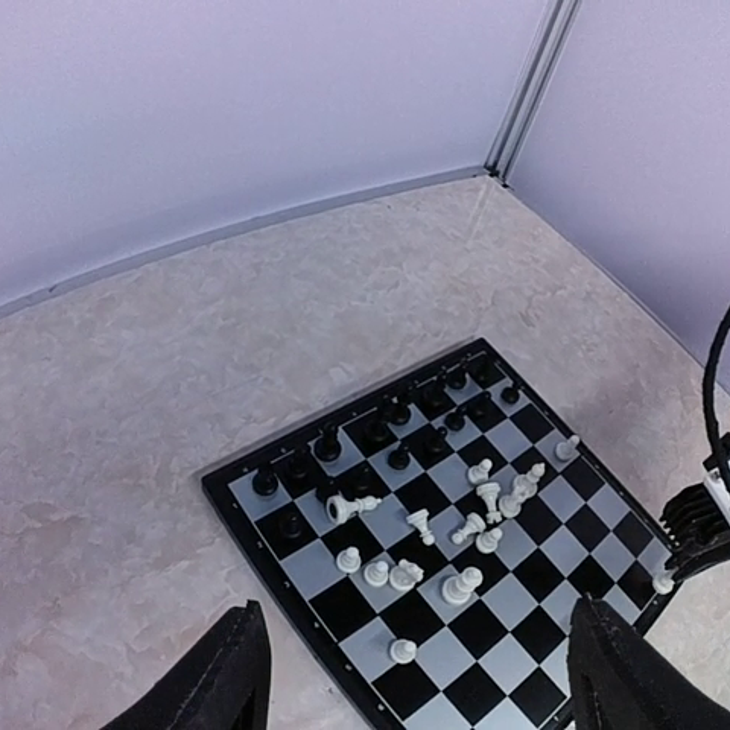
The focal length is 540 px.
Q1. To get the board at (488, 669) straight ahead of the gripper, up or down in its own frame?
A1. down

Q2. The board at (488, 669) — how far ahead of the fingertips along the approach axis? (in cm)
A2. 12.7 cm

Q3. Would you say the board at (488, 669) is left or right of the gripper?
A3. right

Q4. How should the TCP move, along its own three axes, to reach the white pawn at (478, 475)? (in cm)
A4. right 5.0 cm / down 15.7 cm / forward 25.2 cm

